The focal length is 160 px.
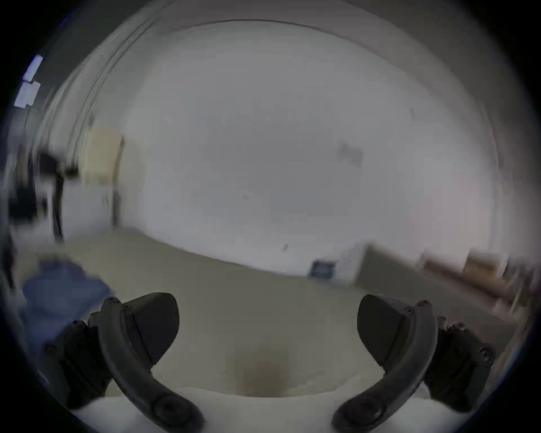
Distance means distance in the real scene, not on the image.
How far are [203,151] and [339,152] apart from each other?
99.5 cm

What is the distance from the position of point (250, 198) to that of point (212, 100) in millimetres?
886

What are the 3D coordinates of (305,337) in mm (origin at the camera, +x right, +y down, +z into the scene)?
(127, 433, 464)

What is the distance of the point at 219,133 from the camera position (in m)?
1.04

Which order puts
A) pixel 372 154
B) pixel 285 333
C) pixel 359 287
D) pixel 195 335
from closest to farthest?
pixel 195 335 < pixel 285 333 < pixel 359 287 < pixel 372 154

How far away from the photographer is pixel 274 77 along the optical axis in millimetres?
993

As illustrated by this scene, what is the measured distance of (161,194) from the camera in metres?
1.09

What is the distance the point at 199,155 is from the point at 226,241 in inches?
26.15

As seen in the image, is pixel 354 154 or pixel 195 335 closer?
pixel 195 335

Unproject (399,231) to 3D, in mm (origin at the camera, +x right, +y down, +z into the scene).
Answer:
(1082, 121, 1053)

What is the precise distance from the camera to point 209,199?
42.35 inches

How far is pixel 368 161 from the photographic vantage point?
3.365 ft

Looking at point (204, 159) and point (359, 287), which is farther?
point (204, 159)

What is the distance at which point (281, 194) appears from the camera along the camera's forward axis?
3.473ft

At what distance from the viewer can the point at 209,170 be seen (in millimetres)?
1061

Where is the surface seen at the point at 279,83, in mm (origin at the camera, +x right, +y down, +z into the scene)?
(71, -1079, 997)

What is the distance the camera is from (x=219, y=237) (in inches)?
42.91

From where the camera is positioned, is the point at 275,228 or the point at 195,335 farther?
the point at 275,228

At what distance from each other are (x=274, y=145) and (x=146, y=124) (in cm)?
125.0

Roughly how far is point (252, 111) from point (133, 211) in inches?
52.75

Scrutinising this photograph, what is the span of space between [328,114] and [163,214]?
4.922 feet

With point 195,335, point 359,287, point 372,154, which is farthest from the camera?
point 372,154

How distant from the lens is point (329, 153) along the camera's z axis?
3.385 feet
